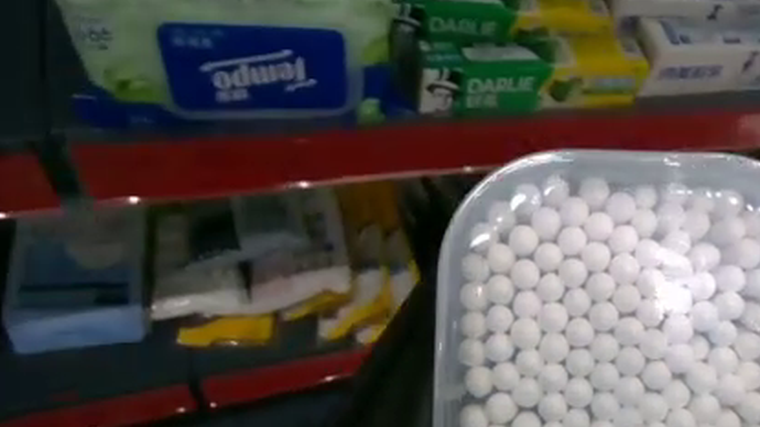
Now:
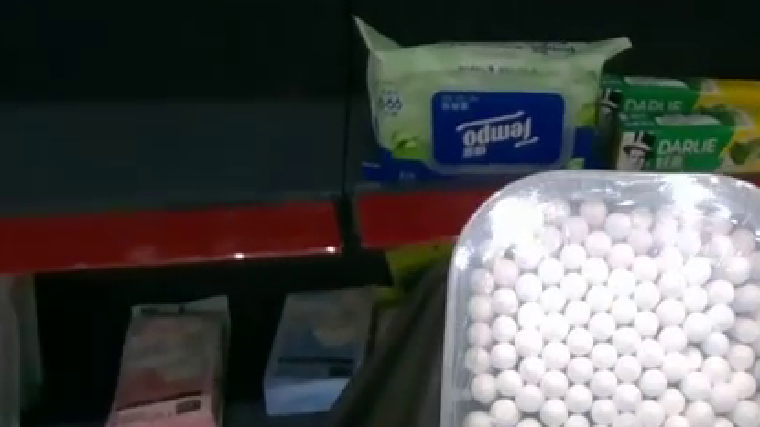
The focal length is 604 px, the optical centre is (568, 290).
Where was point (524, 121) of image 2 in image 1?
[294, 62]
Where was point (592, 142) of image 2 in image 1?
[386, 80]
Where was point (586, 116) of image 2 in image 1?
[377, 52]
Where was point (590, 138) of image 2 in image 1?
[384, 76]
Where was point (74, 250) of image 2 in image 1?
out of view
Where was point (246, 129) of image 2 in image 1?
out of view
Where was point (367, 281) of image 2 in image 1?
hidden
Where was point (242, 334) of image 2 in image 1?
out of view
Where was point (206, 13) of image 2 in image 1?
out of view
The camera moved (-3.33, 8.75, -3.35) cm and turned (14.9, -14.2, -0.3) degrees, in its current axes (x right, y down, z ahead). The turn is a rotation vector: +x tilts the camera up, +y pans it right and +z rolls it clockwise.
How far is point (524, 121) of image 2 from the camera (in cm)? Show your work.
Match in image 1: (294, 62)
Lens distortion: small
Corrected for the turn = (294, 62) rotated by (-14.9, 14.2, 0.3) degrees = (471, 238)
Disparity in y = 238 - 121 = 117 px
Pixels from centre = 238 - 290 = -52 px
Depth = (focal length * move down - pixels from centre * move ahead) / disparity = (604 * 8.75 - (-52) * (-3.35)) / 117 = (5285 - 174.2) / 117 = 5110.8 / 117 = 43.7 cm
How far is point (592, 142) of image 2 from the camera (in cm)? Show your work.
Match in image 1: (386, 80)
Lens distortion: small
Corrected for the turn = (386, 80) rotated by (-14.9, 14.2, 0.3) degrees = (547, 250)
Disparity in y = 250 - 142 = 108 px
Pixels from centre = 250 - 290 = -40 px
Depth = (focal length * move down - pixels from centre * move ahead) / disparity = (604 * 8.75 - (-40) * (-3.35)) / 108 = (5285 - 134) / 108 = 5151 / 108 = 47.7 cm
